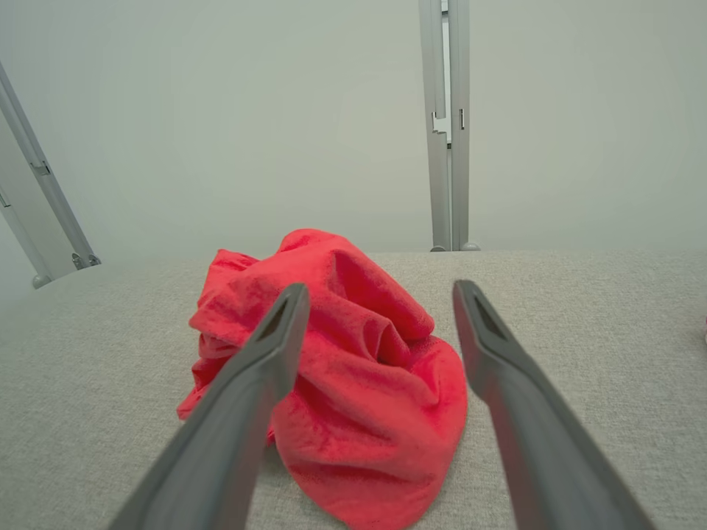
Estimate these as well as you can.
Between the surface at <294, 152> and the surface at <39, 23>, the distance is 63.6 cm.
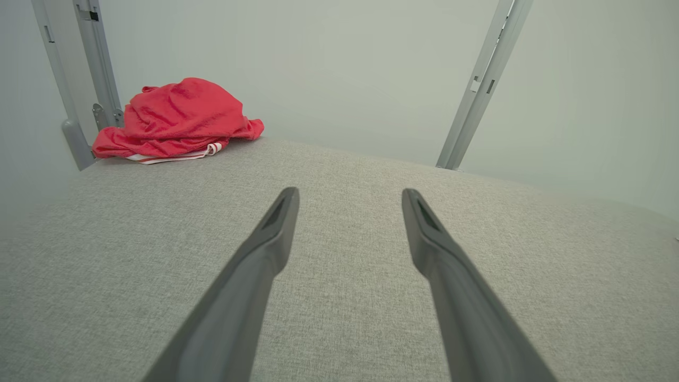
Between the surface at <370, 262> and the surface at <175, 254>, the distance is 17.3 cm.
